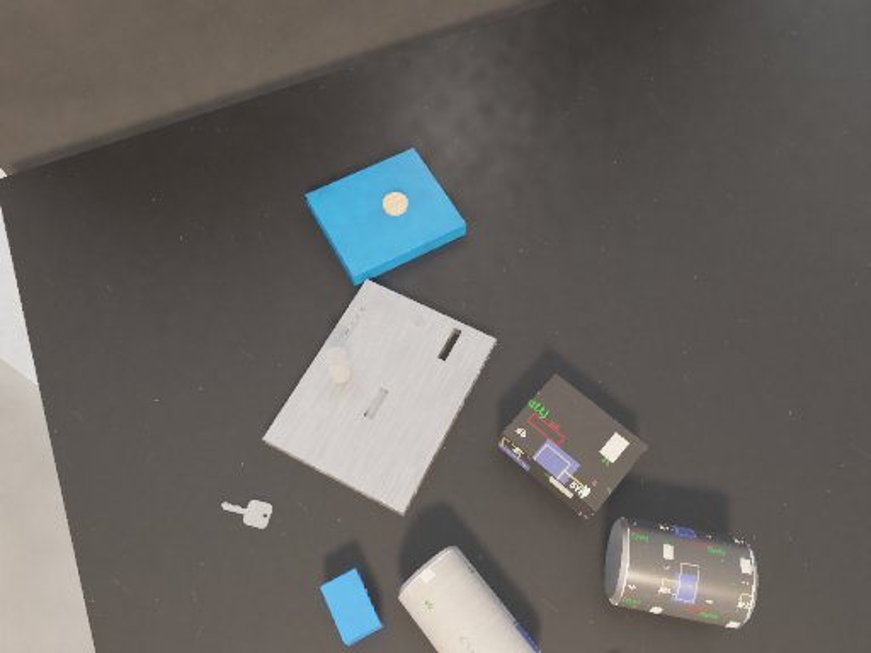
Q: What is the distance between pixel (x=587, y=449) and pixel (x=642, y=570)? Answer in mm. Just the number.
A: 116
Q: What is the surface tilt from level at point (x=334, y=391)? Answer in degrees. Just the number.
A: 1
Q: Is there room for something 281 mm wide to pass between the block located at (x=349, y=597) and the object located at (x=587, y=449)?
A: No.
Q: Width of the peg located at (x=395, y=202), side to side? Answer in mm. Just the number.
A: 27
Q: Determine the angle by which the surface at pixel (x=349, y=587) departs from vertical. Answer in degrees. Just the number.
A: 89
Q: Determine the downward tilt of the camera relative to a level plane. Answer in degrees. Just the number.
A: 64
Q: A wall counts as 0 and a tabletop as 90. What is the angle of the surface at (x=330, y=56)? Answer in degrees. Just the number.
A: 0
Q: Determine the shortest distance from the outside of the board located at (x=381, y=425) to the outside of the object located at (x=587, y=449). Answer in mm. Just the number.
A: 50
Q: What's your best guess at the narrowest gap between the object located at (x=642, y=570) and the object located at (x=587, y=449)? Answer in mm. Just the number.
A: 18
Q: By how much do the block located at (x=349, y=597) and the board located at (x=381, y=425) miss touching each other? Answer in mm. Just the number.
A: 63
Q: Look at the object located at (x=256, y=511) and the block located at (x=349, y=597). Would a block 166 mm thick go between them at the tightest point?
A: No.
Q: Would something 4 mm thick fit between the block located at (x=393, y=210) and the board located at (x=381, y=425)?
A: Yes.
